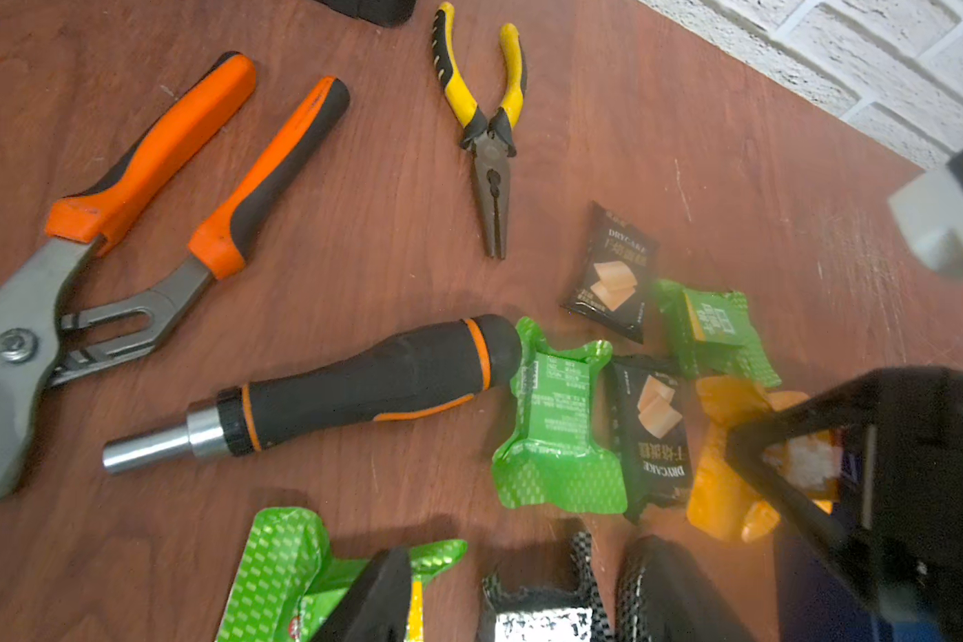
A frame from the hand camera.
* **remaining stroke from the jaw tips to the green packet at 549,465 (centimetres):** 9.4
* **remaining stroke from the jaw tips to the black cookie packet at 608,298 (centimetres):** 17.5
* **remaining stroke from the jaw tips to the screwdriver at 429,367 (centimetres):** 9.5
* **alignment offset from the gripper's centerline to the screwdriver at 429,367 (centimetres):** 4.2 left, then 2.2 down
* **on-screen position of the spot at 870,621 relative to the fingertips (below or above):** below
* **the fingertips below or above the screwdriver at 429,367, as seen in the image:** below
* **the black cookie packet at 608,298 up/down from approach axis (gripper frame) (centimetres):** 3.4 down
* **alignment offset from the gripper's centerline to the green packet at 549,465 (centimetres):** 0.7 right, then 7.2 down
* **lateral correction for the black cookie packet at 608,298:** right
